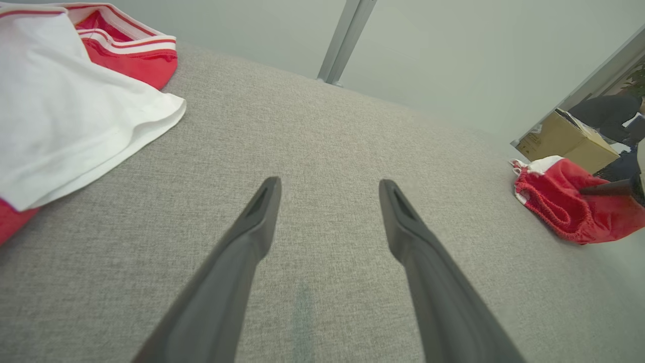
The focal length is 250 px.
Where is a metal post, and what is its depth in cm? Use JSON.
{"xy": [345, 41], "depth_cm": 60.9}
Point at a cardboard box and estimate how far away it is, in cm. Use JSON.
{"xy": [564, 138], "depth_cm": 87.8}
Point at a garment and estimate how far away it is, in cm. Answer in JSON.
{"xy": [569, 206], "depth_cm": 31.4}
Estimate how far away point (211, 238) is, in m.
0.146
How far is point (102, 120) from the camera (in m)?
0.155
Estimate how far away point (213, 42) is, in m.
0.534
